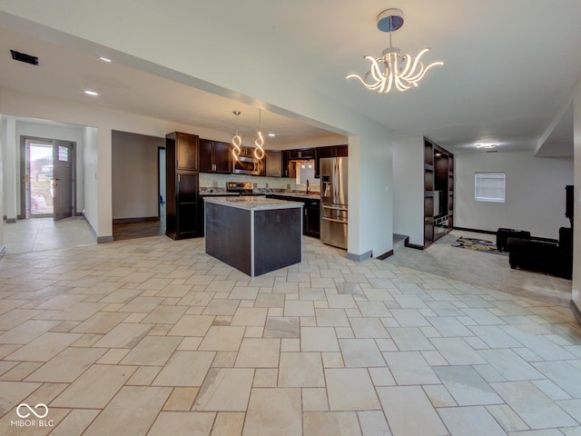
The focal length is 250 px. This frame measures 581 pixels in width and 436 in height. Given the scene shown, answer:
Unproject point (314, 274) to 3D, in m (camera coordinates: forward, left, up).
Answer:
(3.49, -0.33, -0.78)

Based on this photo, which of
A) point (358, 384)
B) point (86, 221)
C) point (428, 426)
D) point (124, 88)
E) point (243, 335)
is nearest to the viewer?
point (428, 426)

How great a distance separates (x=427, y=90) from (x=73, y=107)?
5.65 meters

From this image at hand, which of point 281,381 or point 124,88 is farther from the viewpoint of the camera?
point 124,88

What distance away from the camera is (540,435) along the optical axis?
123cm

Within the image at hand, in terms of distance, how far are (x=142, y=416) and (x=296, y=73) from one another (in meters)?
3.07

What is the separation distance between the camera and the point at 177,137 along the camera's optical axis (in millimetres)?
5305

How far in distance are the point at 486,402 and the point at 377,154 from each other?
13.0 ft

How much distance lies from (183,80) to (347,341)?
2.48 metres

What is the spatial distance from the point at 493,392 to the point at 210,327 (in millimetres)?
1967

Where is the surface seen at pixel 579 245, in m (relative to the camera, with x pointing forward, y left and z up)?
(2.52, -2.86, -0.27)

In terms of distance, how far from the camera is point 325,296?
9.16ft

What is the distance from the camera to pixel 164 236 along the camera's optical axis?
5.79 metres

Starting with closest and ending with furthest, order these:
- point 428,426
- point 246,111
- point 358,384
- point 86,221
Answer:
point 428,426 < point 358,384 < point 246,111 < point 86,221

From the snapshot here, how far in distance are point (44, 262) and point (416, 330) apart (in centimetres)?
486

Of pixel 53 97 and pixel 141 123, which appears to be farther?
pixel 141 123

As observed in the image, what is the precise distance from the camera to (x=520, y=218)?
7793 millimetres

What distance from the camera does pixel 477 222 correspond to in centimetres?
860

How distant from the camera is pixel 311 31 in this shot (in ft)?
6.76

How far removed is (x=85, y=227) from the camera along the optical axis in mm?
6449

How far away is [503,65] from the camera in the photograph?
8.44 feet

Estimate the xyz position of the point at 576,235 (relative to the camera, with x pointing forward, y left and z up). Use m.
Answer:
(2.64, -2.96, -0.18)
